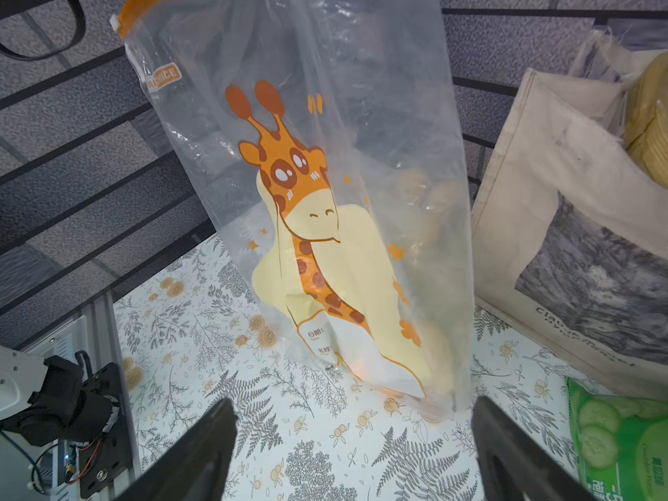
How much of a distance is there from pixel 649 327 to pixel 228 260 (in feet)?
2.23

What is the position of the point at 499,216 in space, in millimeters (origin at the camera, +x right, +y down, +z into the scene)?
(210, -40, 343)

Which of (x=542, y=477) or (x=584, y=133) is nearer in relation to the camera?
(x=542, y=477)

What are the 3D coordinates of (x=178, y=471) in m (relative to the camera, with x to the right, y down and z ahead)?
(-0.036, 0.048, 0.067)

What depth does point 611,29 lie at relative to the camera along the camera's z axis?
0.31m

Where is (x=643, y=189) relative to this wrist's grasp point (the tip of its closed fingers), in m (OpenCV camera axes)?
(0.203, -0.090, 0.083)

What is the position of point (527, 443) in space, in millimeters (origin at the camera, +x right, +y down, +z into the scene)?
(50, 46, 69)

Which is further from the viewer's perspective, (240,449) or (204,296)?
(204,296)

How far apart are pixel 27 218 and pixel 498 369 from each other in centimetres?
84.6

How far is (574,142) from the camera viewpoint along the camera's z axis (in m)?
0.22

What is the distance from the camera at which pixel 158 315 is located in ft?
2.01

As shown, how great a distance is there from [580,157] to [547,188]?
5.0cm

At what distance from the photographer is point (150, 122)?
0.59 meters

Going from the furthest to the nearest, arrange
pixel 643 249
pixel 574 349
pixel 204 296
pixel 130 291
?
pixel 130 291 → pixel 204 296 → pixel 574 349 → pixel 643 249

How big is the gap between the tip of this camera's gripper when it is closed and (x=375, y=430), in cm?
33.6

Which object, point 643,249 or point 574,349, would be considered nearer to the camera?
point 643,249

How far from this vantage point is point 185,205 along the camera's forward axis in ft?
2.34

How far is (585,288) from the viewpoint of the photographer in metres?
0.26

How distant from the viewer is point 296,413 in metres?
0.42

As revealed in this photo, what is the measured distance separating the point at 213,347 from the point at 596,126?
58.9 centimetres

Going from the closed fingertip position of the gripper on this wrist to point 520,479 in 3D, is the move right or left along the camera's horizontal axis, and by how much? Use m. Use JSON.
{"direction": "right", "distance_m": 0.040}

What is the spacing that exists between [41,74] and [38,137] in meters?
0.10

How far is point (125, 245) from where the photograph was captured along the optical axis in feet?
2.23

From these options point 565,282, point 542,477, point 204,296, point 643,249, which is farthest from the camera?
point 204,296

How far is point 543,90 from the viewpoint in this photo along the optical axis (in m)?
0.25

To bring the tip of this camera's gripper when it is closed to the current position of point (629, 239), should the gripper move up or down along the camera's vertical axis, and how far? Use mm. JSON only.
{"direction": "up", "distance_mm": 59}

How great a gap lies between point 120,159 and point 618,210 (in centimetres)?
77.1
